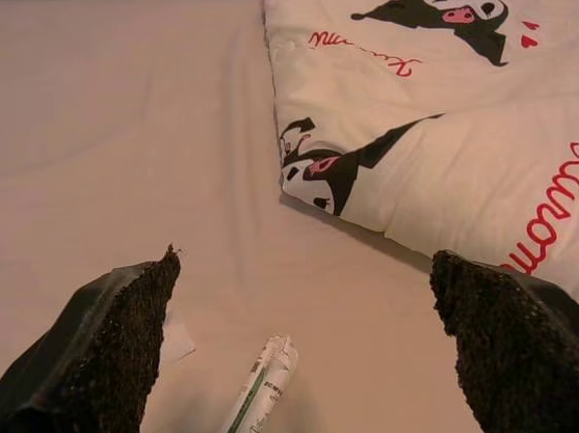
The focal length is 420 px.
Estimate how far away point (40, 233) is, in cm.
42.9
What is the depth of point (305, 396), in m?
0.324
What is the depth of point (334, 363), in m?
0.338
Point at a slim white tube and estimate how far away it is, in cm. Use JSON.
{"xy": [247, 410], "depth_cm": 31.2}
